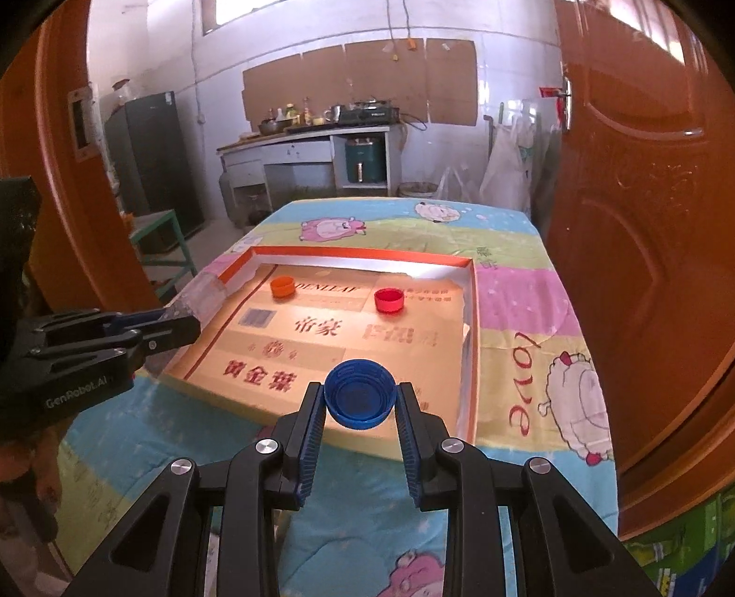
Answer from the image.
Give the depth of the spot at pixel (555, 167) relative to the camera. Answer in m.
1.183 meters
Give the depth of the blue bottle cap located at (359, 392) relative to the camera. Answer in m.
0.124 meters
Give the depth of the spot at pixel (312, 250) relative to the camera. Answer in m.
0.369 meters
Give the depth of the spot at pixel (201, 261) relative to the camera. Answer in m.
1.914 meters
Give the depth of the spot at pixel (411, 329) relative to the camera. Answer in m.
0.268 meters
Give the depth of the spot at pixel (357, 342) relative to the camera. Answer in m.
0.263 meters
